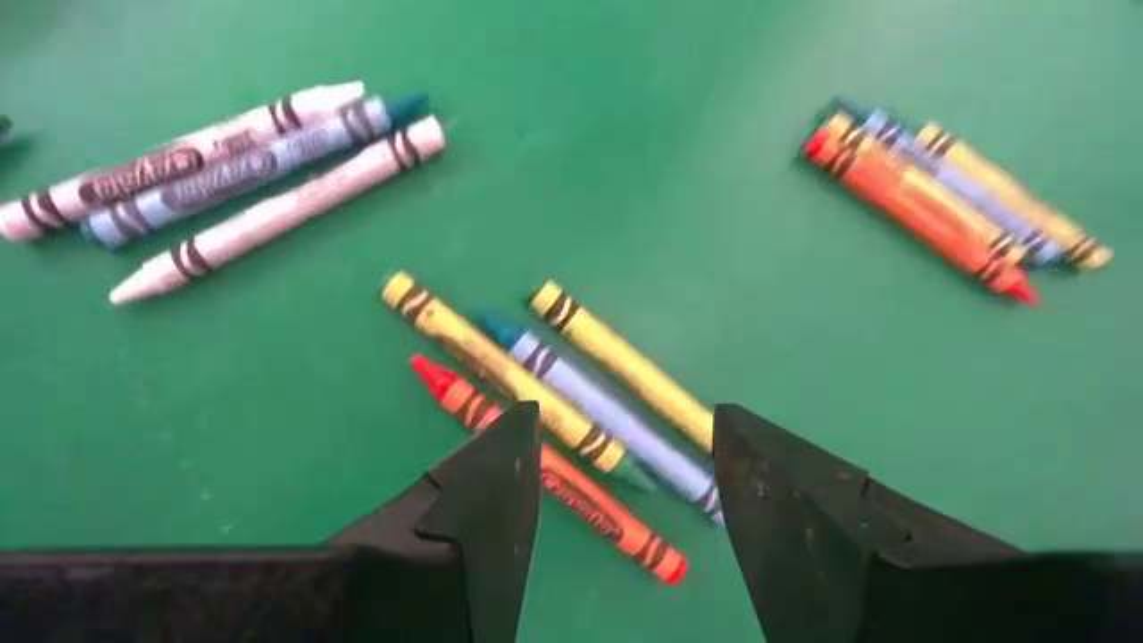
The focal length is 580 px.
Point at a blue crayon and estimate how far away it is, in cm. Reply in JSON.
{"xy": [367, 118], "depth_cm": 15.6}
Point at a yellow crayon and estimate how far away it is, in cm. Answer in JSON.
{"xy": [1090, 256], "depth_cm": 19.4}
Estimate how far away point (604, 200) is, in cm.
17.2
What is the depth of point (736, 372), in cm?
17.3
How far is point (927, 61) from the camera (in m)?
0.199
